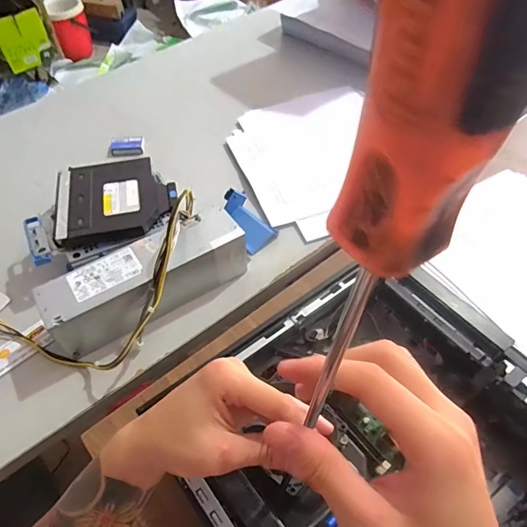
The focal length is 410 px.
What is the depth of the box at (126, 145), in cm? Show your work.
Edges: (108, 148), (144, 145)
Actual size ≈ 5.8 cm
Size in the image = √((144 - 108)² + (148 - 145)²) = 36 px
Depth = focal length · actual size / size in the image = 410 · 5.8 / 36 = 66.1 cm
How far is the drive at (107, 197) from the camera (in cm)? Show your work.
Edges: (53, 213), (175, 191)
Actual size ≈ 16.0 cm
Size in the image = √((175 - 53)² + (213 - 191)²) = 124 px
Depth = focal length · actual size / size in the image = 410 · 16.0 / 124 = 52.9 cm
